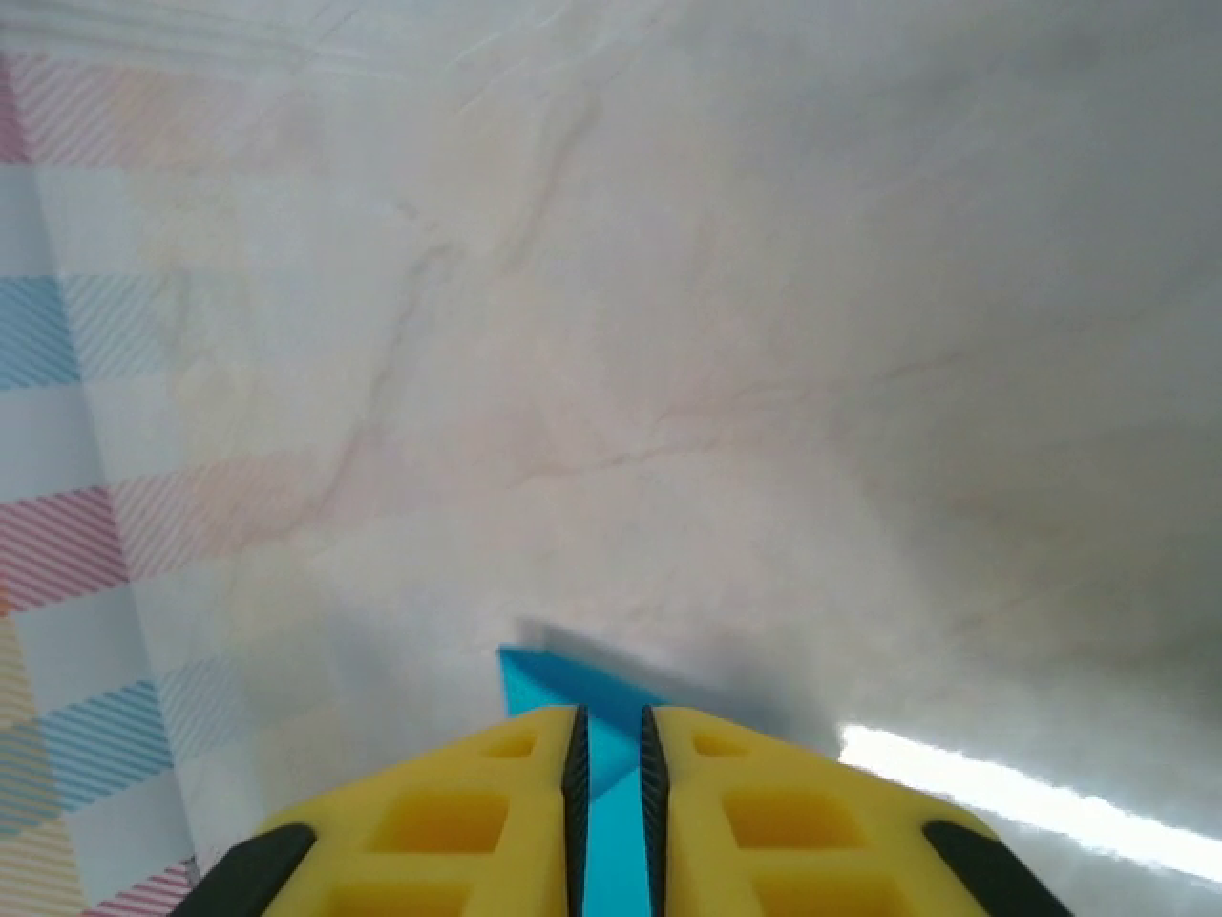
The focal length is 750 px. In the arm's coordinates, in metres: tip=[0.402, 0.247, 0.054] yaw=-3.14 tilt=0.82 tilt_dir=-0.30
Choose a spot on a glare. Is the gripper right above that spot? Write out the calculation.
Glare: pixel (1003, 791)
Where the gripper would land: (808, 627)
Gap right in the image ≈ 0.032 m
Gap up in the image ≈ -0.014 m
Image right, in the arm's axes = (cos(yaw), sin(yaw)) = (cos(-3.14), sin(-3.14)) = (-1.000, -0.002)
Image up, in the arm's axes = (-sin(yaw), cos(yaw)) = (0.002, -1.000)
Move = gap right × image right + gap up × image up = 0.032 × (-1.000, -0.002) + (-0.014) × (0.002, -1.000) = (-0.032, 0.014) m
Goal = tip + move = (0.402, 0.247) + (-0.032, 0.014) = (0.370, 0.261) m
Length of the move = √((-0.032)² + 0.014²) = 0.035 m
Lined up (within 0.02 m)? 0.035 ≥ 0.02, so no
